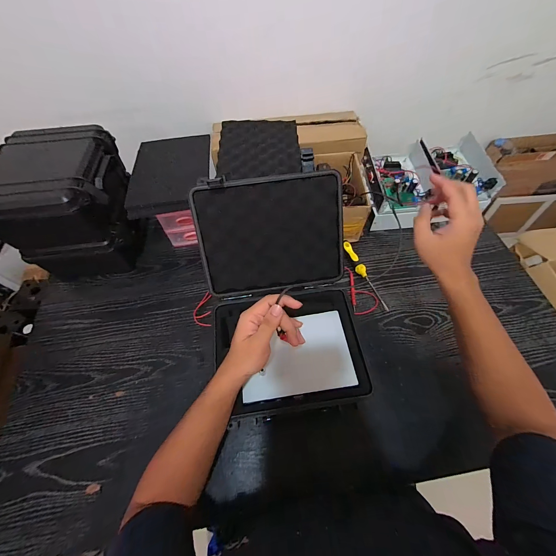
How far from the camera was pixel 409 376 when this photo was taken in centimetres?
52.7

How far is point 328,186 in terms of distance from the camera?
0.481m

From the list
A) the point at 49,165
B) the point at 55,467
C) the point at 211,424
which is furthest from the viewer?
the point at 49,165

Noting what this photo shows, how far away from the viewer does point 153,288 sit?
0.663m

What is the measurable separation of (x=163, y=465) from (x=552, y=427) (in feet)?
1.738

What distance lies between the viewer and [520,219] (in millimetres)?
1453

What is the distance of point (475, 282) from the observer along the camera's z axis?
38.8cm

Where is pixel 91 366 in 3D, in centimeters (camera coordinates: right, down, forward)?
(-40.0, 19.0, 55.7)

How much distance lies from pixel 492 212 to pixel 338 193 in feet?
4.958

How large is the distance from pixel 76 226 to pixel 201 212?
0.327 metres

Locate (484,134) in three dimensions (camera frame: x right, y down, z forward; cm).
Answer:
(116.5, -81.1, 146.3)

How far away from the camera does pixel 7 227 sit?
536mm

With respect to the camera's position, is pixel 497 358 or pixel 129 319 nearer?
pixel 497 358

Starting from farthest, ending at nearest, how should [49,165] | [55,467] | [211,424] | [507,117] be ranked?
1. [507,117]
2. [49,165]
3. [55,467]
4. [211,424]

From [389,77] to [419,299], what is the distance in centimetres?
106.7

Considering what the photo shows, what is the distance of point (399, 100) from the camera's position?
1.115 meters

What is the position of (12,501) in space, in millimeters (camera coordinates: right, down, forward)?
(-453, 380, 441)

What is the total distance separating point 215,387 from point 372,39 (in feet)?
4.853

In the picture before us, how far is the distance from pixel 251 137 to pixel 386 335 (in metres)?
0.571

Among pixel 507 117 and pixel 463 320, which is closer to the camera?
pixel 463 320

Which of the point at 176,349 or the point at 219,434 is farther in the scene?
the point at 176,349

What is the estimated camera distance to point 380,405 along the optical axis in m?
0.524

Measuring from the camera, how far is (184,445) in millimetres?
370
